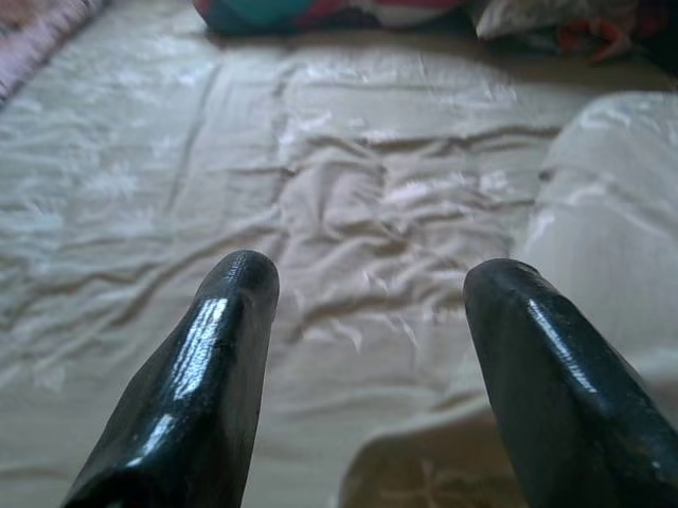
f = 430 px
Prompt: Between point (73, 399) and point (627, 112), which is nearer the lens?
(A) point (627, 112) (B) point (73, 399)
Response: B

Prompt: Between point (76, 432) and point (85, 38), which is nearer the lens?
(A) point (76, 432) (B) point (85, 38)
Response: A

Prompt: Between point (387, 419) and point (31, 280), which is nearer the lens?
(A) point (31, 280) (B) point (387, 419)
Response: B

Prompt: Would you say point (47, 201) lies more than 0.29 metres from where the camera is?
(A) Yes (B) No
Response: A

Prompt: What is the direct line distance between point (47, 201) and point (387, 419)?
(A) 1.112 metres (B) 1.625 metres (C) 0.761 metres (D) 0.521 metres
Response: D

